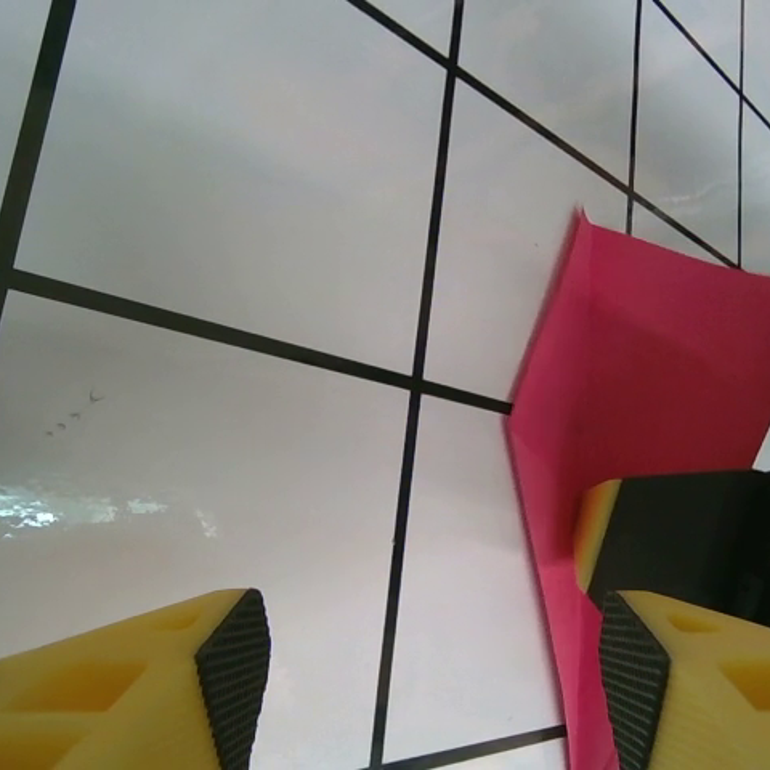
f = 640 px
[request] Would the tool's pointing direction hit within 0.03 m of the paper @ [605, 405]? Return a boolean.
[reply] False
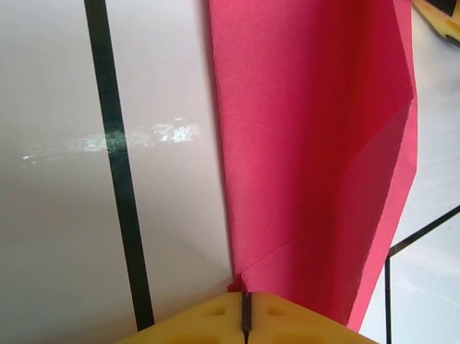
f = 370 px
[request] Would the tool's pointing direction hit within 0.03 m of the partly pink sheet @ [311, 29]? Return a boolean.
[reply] False
